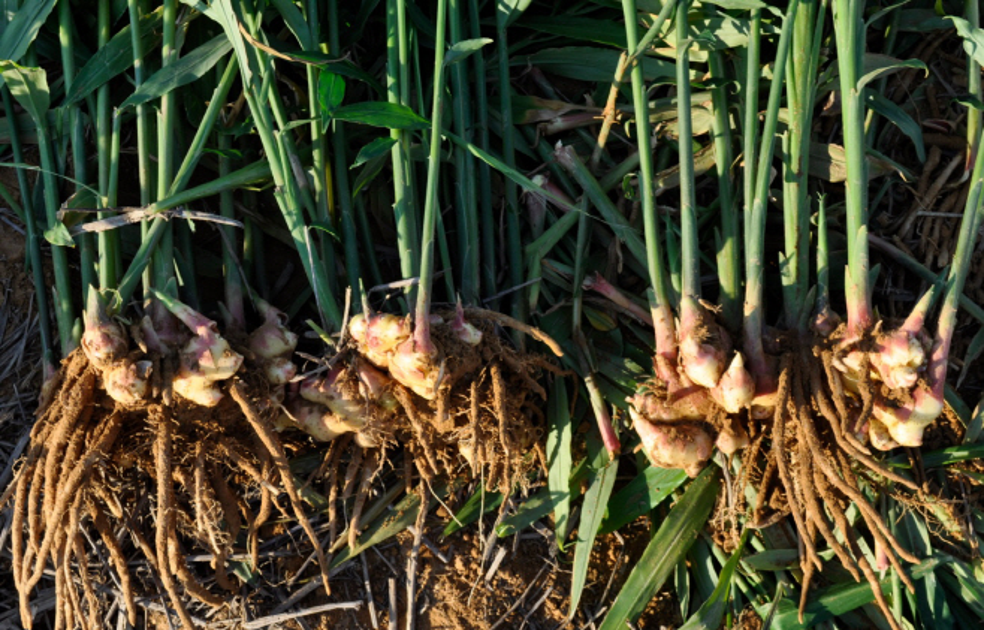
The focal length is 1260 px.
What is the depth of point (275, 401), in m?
0.701
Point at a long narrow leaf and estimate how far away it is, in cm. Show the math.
Position in the image: (591, 518)
Opposite edges: (572, 618), (600, 443)
Apparent span = √((600 − 572)² + (618 − 443)²) = 177 px
Physical span ≈ 10.5 cm
Depth = focal length × physical span ÷ apparent span = 1260 × 10.5 ÷ 177 = 74.7 cm
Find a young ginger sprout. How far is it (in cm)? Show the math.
Position in the image: (201, 356)
Opposite edges: (171, 297), (216, 404)
Apparent span = √((216 − 171)² + (404 − 297)²) = 116 px
Physical span ≈ 6.3 cm
Depth = focal length × physical span ÷ apparent span = 1260 × 6.3 ÷ 116 = 68.4 cm
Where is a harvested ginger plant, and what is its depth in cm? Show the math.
Position in the image: (432, 394)
Opposite edges: (304, 382), (540, 403)
Apparent span = √((540 − 304)² + (403 − 382)²) = 237 px
Physical span ≈ 13.4 cm
Depth = focal length × physical span ÷ apparent span = 1260 × 13.4 ÷ 237 = 71.2 cm
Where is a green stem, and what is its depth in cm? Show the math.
Position in the image: (510, 160)
Opposite edges: (501, 11), (519, 319)
Apparent span = √((519 − 501)² + (319 − 11)²) = 309 px
Physical span ≈ 18.2 cm
Depth = focal length × physical span ÷ apparent span = 1260 × 18.2 ÷ 309 = 74.2 cm
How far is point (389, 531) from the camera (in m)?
0.749
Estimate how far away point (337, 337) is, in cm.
70.3
